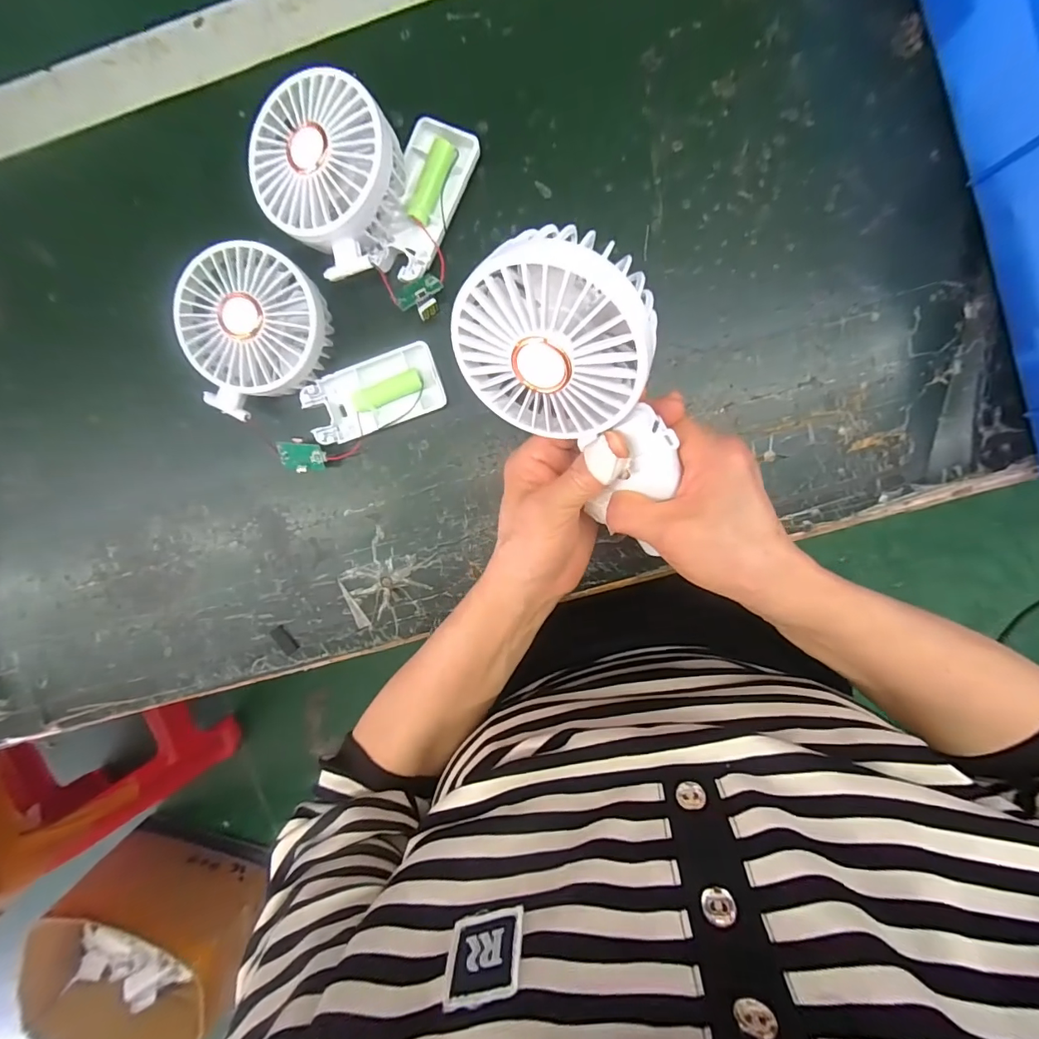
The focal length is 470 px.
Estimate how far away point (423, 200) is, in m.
0.29
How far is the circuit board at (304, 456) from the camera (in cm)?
32.0
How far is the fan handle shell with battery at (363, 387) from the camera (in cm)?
32.3
